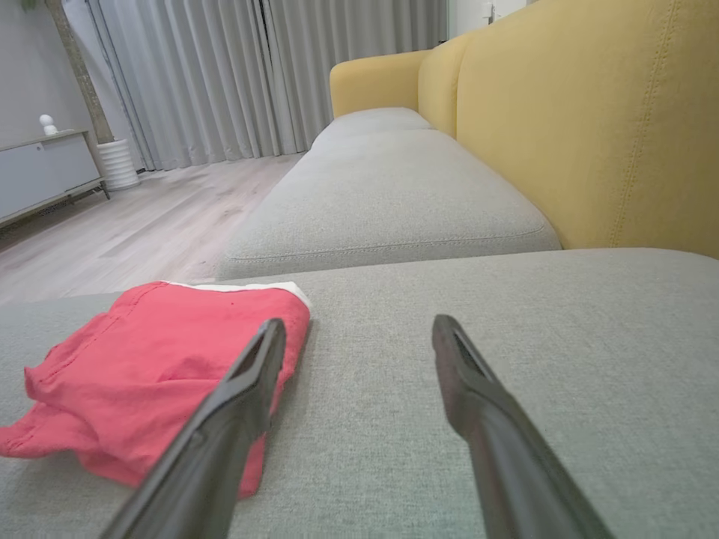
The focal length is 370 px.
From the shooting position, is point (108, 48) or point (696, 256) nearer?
point (696, 256)

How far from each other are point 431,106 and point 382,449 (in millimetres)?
1951

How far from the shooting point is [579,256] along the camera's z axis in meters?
0.40

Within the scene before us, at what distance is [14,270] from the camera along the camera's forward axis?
162.7cm

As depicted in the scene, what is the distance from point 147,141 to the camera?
3514mm

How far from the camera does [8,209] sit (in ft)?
6.30

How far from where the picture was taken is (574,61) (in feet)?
1.83

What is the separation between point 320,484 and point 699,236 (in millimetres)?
573

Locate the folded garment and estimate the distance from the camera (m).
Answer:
[184,358], 0.208 m

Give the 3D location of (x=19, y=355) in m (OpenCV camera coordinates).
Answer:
(-0.299, 0.075, 0.308)

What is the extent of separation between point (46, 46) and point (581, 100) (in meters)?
3.56

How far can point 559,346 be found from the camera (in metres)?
0.25

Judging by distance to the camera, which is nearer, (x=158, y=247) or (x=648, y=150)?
(x=648, y=150)

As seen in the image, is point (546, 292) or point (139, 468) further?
point (546, 292)

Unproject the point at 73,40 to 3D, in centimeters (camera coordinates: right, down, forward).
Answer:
(-205.1, -164.8, 266.1)

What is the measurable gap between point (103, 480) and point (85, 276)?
5.248 feet

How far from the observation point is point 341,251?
0.57 m

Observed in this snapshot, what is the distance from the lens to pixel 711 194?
1.492 ft
